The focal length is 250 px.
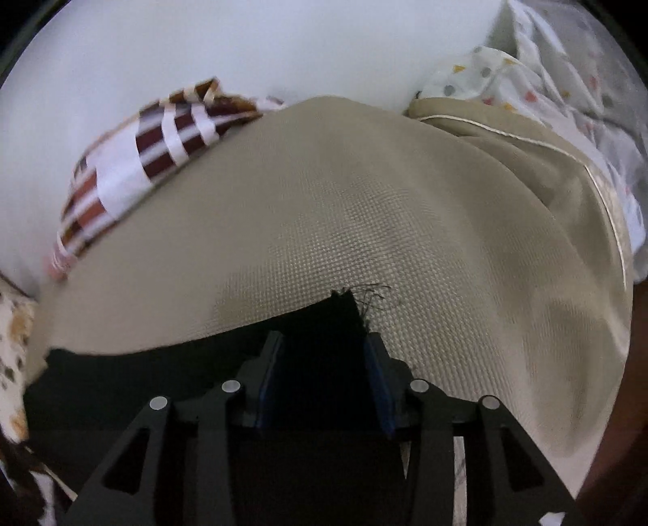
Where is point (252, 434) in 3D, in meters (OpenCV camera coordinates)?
(-0.022, 0.051, 0.063)

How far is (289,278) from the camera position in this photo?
164 mm

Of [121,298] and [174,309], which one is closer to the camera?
[174,309]

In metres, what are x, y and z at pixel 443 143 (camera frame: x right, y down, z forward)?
(0.120, -0.127, 0.200)

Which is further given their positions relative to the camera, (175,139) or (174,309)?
(175,139)

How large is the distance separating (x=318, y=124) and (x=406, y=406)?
300mm

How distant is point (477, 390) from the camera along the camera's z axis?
96 mm

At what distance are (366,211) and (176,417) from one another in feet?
0.546

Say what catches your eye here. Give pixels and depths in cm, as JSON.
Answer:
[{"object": "pants", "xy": [344, 307], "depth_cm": 14.0}]

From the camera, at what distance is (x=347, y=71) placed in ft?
1.276

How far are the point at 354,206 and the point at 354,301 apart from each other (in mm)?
77

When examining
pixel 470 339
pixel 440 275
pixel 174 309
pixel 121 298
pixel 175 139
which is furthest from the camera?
pixel 175 139

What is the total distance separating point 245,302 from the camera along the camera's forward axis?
0.165m

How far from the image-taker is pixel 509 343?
0.104m

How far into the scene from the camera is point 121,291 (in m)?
0.226

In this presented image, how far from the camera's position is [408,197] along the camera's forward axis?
0.557ft

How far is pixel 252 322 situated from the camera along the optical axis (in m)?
0.153

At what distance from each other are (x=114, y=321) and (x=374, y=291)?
0.903ft
